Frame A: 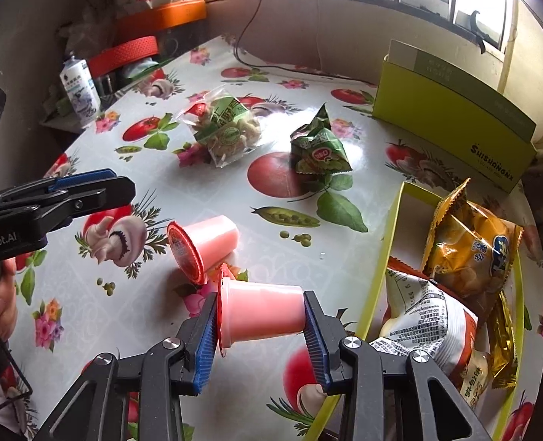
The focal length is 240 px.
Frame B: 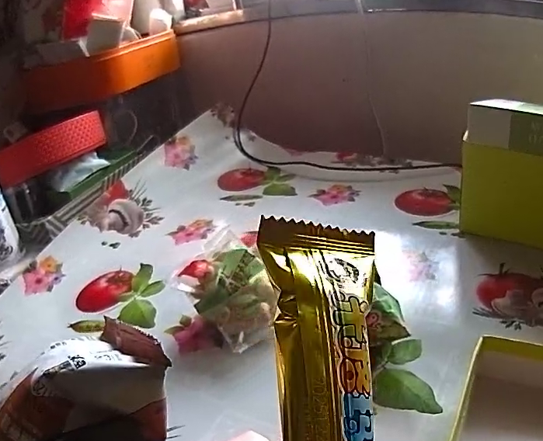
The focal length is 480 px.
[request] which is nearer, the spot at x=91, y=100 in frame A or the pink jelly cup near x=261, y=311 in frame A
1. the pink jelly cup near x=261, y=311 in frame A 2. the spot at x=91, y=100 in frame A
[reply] 1. the pink jelly cup near x=261, y=311 in frame A
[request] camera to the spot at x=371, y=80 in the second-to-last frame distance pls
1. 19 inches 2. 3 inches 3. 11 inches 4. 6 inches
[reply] 1. 19 inches
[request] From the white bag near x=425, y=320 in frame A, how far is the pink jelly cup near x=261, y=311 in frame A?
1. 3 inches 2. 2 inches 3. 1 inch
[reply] 1. 3 inches
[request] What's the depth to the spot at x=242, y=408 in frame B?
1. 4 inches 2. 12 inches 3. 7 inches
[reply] 2. 12 inches
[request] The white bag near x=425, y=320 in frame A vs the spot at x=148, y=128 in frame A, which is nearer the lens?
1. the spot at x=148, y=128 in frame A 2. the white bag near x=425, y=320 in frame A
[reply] 2. the white bag near x=425, y=320 in frame A
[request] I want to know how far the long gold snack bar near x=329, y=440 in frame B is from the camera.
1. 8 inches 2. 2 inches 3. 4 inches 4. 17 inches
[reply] 3. 4 inches
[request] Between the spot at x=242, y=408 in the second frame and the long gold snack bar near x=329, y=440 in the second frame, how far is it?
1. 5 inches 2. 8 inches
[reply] 2. 8 inches
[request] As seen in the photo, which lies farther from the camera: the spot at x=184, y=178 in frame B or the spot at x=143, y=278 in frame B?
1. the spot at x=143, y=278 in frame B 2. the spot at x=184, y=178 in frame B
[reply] 2. the spot at x=184, y=178 in frame B
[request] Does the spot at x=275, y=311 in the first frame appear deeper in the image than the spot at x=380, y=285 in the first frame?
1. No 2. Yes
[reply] 1. No
